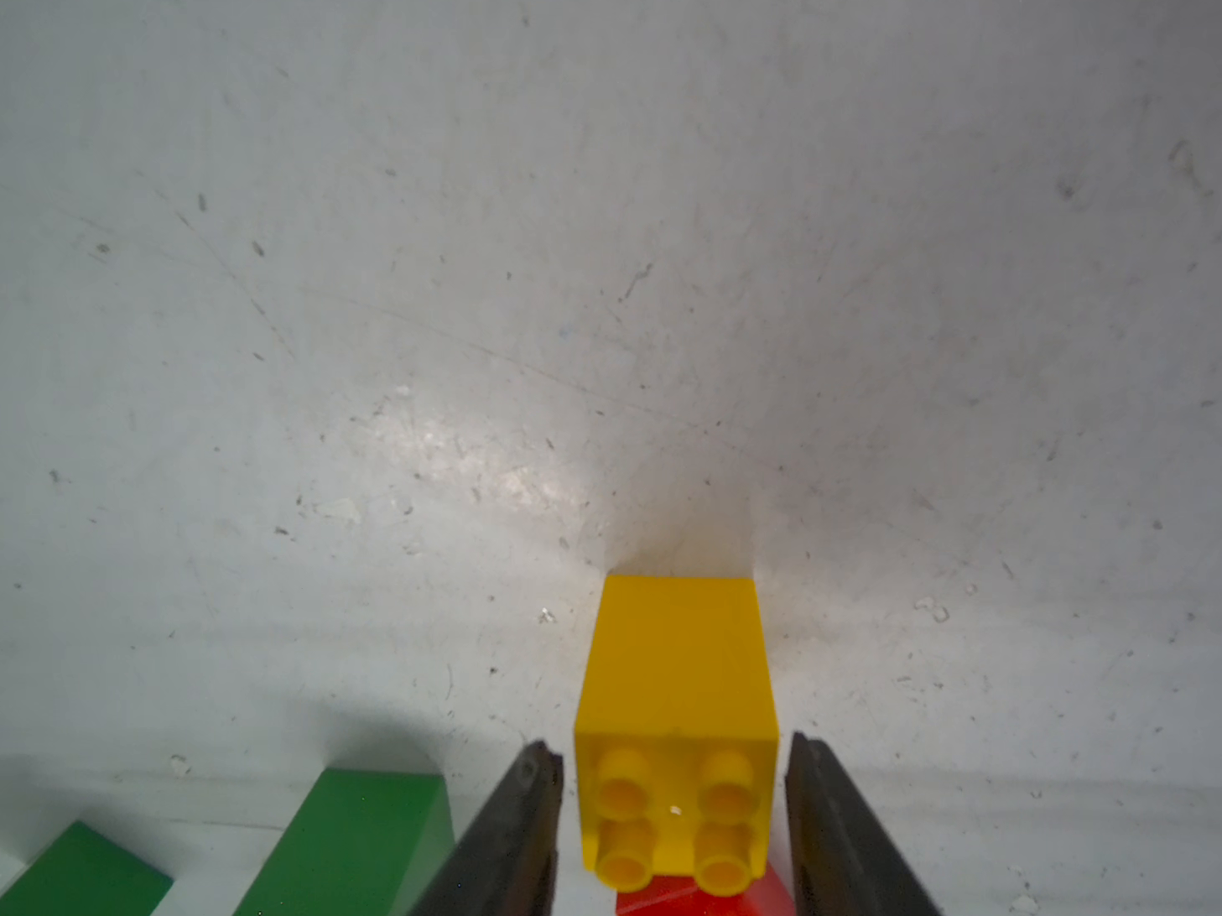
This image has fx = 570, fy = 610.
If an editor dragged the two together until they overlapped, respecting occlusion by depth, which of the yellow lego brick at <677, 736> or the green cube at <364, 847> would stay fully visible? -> the yellow lego brick
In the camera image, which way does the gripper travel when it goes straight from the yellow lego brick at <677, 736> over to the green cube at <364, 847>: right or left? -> left
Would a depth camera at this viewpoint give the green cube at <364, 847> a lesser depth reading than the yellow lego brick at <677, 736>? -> no
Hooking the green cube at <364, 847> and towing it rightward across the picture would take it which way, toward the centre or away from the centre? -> toward the centre
